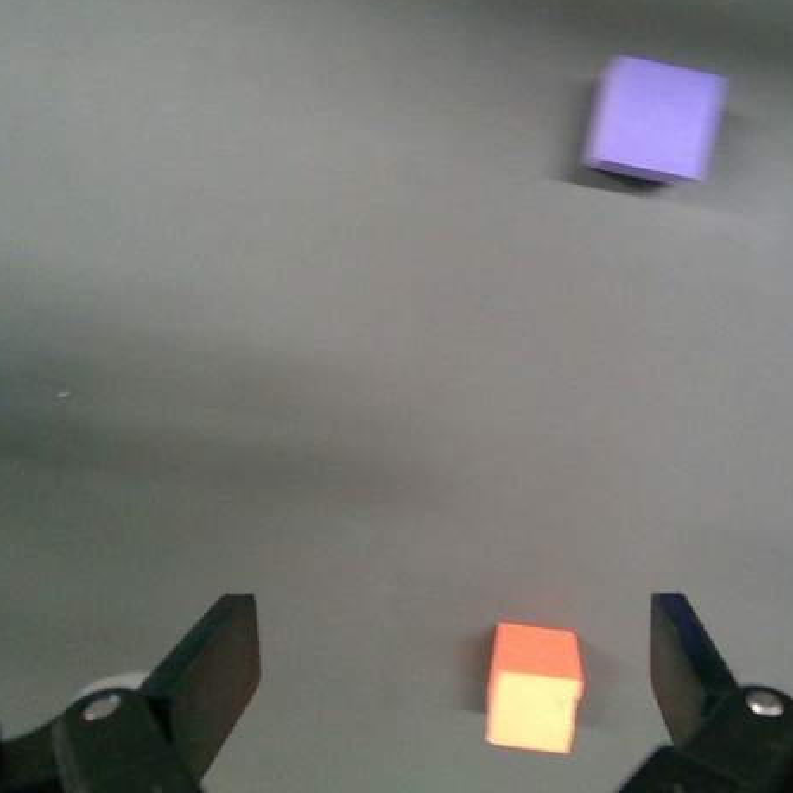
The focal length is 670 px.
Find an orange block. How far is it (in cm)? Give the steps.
Location: (536, 679)
Edge pixels: (490, 682), (581, 694)
Apparent size = √((581 - 490)² + (694 - 682)²) = 92 px
Real size ≈ 6.6 cm
Distance from the camera = focal length × real size / apparent size = 670 × 6.6 / 92 = 48.1 cm
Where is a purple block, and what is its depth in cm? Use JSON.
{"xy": [659, 111], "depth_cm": 39.2}
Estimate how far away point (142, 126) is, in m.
0.453
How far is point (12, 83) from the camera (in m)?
0.449
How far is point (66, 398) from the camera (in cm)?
49.7
